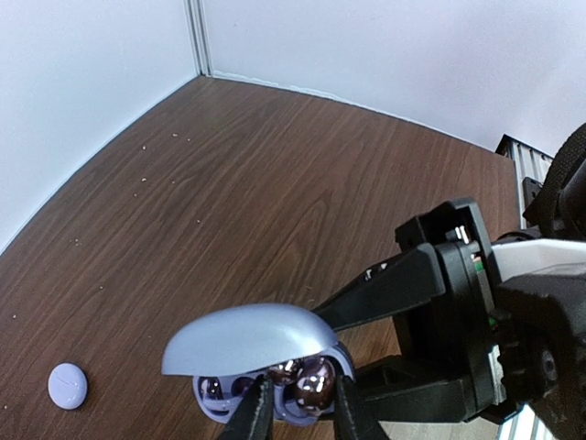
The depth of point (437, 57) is eighteen inches.
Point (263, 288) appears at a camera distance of thirteen inches.
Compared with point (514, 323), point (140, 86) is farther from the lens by eighteen inches.
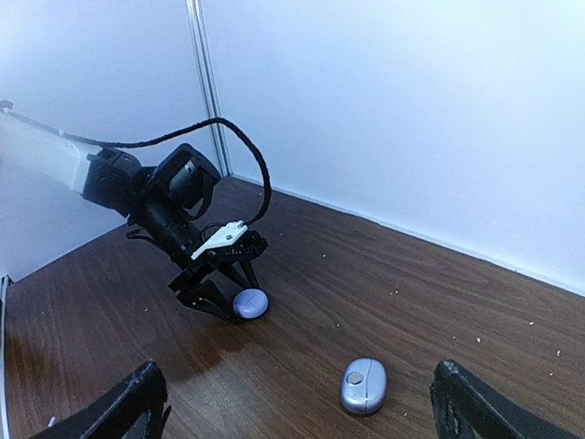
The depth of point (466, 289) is sixteen inches.
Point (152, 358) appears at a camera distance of fourteen inches.
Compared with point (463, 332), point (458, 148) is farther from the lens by four inches.
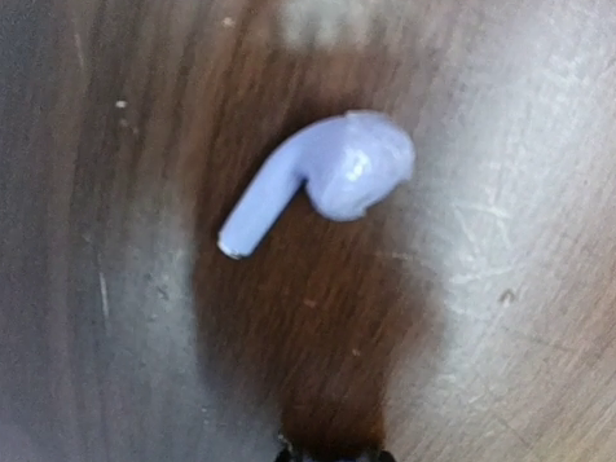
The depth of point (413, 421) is three inches.
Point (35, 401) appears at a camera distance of four inches.
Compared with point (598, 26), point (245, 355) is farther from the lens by one inch.
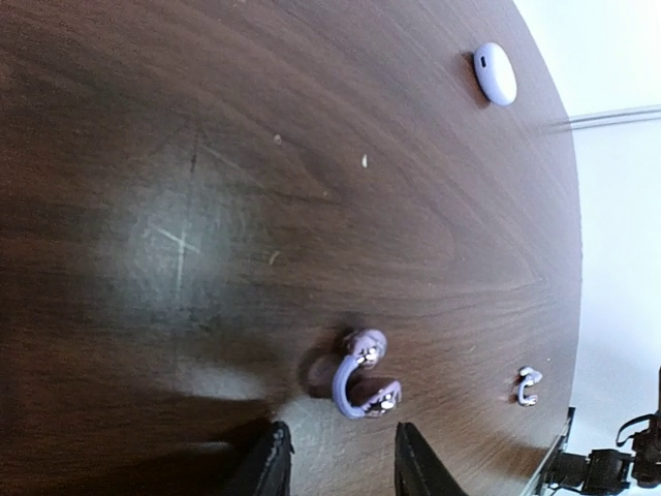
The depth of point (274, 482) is three inches.
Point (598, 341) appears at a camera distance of twenty-four inches.
